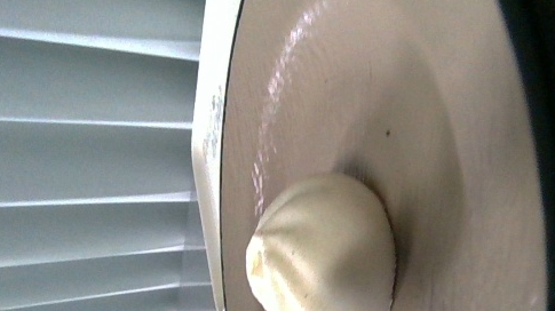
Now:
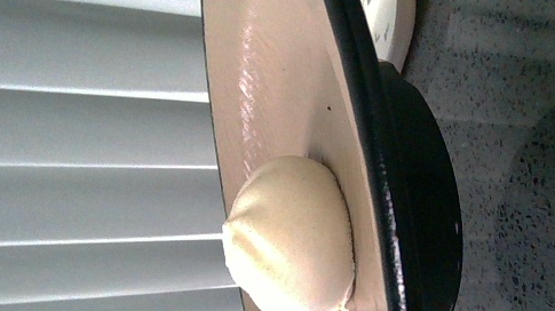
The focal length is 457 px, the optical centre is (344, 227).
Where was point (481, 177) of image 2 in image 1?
hidden
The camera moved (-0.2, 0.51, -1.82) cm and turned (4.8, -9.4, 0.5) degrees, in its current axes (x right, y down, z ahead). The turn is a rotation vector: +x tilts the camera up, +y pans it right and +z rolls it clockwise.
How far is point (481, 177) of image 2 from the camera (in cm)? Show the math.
In image 1: hidden, so can't triangulate
Estimated depth ≈ 19.2 cm
